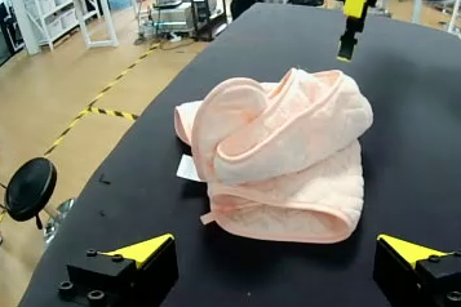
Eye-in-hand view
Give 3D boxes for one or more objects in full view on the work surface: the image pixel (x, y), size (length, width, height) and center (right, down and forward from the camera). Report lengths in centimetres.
pink towel: [282, 160], [24.8, 13.7, 11.9], [1.4, -0.7, 27.6] cm

